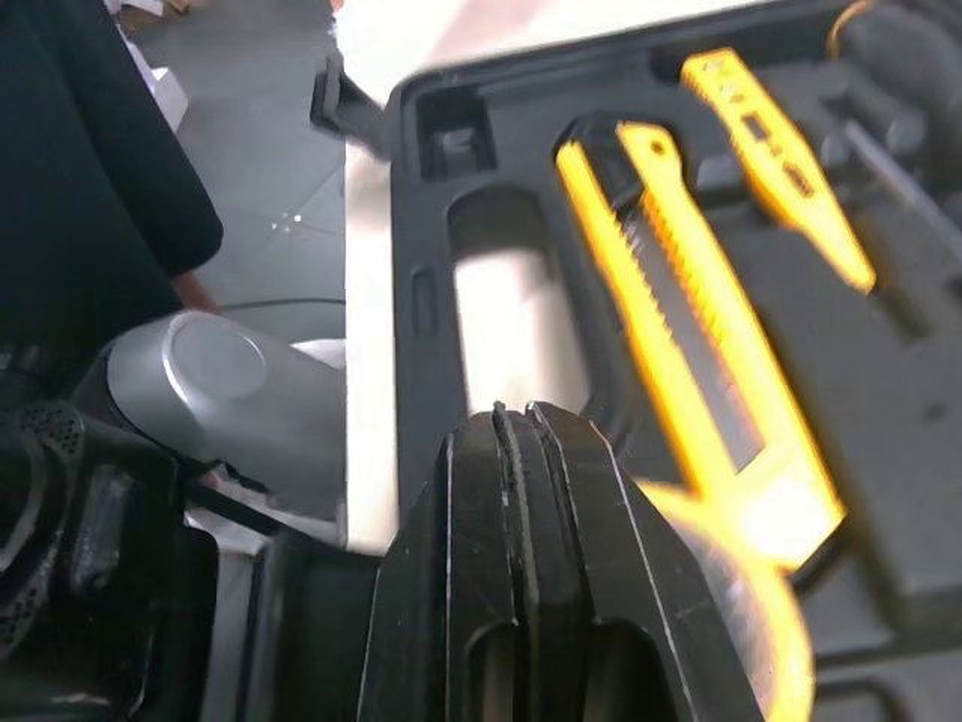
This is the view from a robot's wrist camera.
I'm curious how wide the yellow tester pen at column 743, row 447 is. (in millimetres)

27mm or so.

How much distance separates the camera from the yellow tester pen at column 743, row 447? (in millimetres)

Roughly 114mm.

